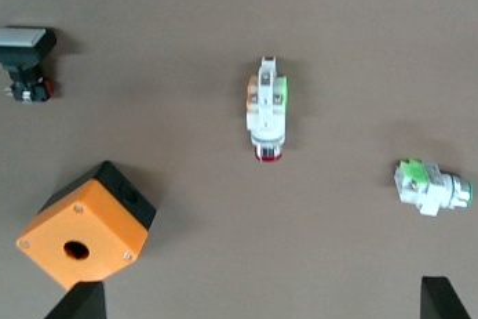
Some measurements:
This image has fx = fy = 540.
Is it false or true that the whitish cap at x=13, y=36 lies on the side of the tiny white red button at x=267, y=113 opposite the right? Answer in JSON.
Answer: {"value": "true"}
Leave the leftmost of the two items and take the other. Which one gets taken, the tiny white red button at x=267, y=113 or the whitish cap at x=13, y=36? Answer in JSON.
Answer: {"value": "the tiny white red button"}
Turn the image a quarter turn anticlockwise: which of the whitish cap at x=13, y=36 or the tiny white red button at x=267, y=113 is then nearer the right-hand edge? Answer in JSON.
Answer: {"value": "the tiny white red button"}
